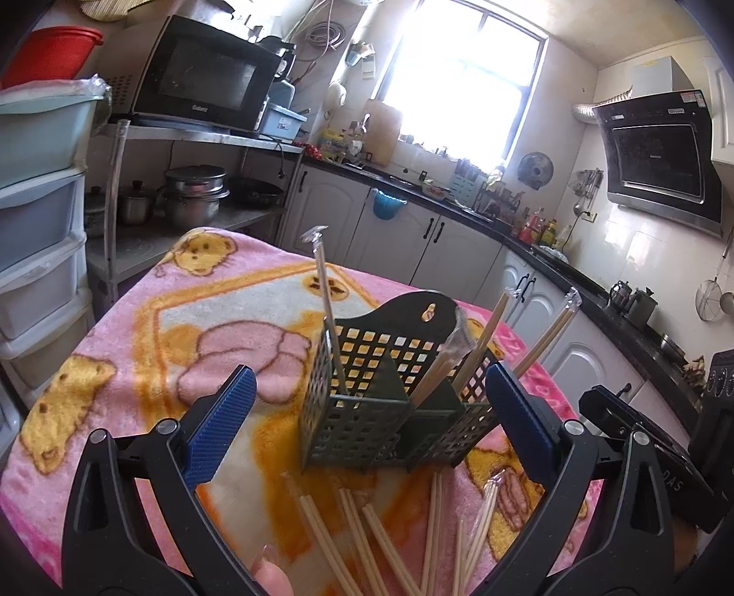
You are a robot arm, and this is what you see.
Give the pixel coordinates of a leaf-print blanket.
not in frame
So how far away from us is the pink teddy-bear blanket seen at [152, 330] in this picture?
0.27 m
